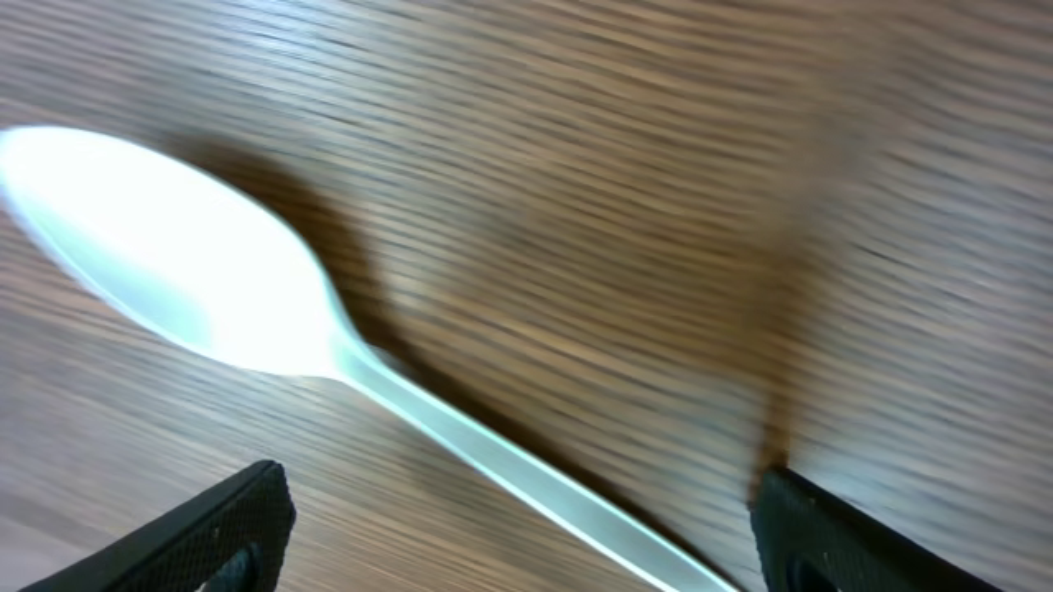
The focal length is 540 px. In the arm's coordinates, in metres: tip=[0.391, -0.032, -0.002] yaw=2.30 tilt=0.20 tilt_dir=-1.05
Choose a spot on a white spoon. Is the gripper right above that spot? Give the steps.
White spoon: pixel (194, 262)
Where the gripper would land: (531, 453)
Error right in the picture ≈ -0.062 m
Error up in the picture ≈ 0.037 m
Picture right, in the arm's axes = (cos(yaw), sin(yaw)) = (cos(2.30), sin(2.30)) = (-0.666, 0.746)
Picture up, in the arm's axes = (-sin(yaw), cos(yaw)) = (-0.746, -0.666)
Move = error right · picture right + error up · picture up = -0.062 · (-0.666, 0.746) + 0.037 · (-0.746, -0.666) = (0.014, -0.071) m
New position = tip + move = (0.391, -0.032) + (0.014, -0.071) = (0.405, -0.103) m
Length of the move = √(0.014² + (-0.071)²) = 0.072 m
Lined up (within 0.02 m)? 0.072 ≥ 0.02, so no
